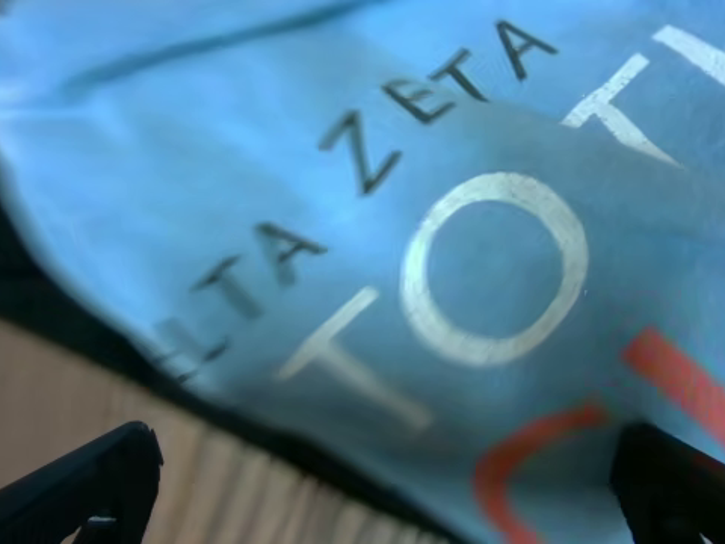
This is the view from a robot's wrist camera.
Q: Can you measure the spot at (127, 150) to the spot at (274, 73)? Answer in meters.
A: About 0.040 m
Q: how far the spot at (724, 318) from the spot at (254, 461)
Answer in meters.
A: About 0.125 m
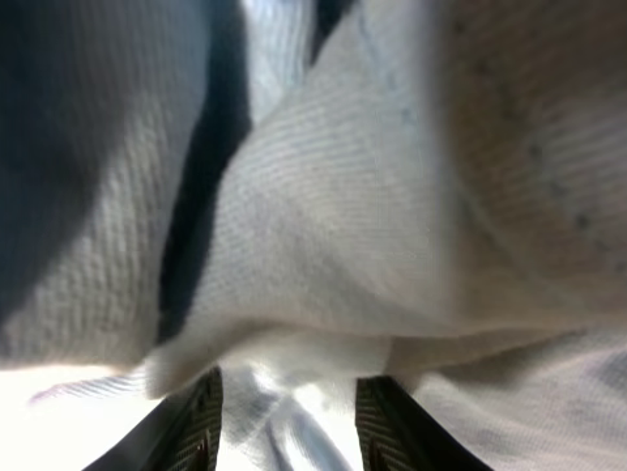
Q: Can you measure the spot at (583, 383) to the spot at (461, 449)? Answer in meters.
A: About 0.033 m
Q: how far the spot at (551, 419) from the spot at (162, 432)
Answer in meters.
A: About 0.072 m
